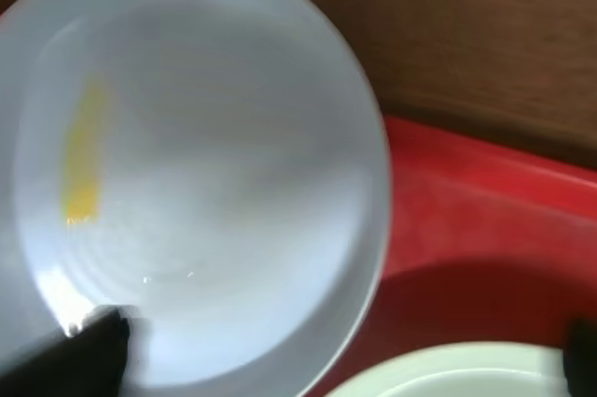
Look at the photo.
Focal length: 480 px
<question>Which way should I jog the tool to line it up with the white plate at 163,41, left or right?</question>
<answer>left</answer>
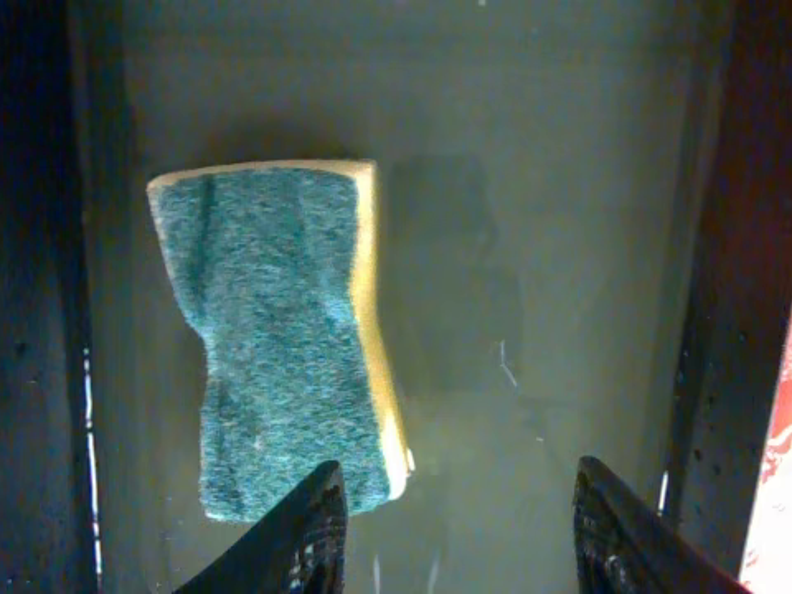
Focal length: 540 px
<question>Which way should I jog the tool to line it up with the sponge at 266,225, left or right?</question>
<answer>left</answer>
